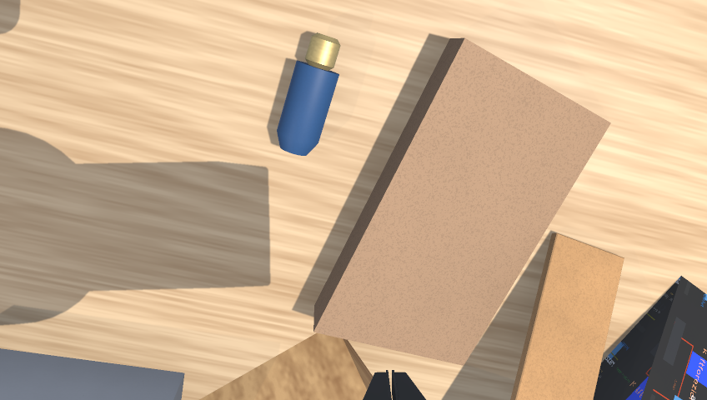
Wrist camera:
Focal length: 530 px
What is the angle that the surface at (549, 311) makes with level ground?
approximately 25°
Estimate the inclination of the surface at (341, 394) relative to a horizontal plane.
approximately 39°
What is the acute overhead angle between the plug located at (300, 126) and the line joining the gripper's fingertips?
approximately 72°
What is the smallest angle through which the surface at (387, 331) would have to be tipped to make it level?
approximately 17°
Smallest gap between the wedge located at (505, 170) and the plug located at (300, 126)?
approximately 35 mm
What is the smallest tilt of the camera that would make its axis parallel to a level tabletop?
approximately 73°
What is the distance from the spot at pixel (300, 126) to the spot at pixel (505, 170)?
approximately 99 mm
